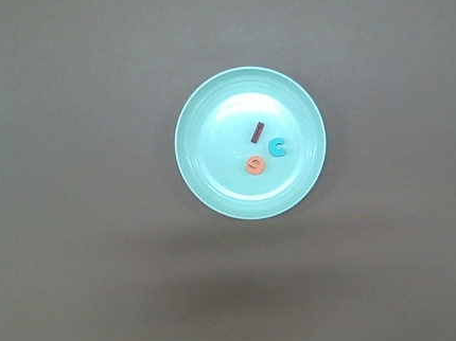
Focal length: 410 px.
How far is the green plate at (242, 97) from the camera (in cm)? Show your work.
Real span: about 19.7 cm
Opposite edges: (250, 67), (250, 218)
Span in pixels = 218 - 67 = 151 px
Distance from the camera = focal length * real span / span in pixels = 410 * 19.7 / 151 = 53.5 cm
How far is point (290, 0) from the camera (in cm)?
52.5
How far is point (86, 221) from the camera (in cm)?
58.3
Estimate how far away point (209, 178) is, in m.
0.563
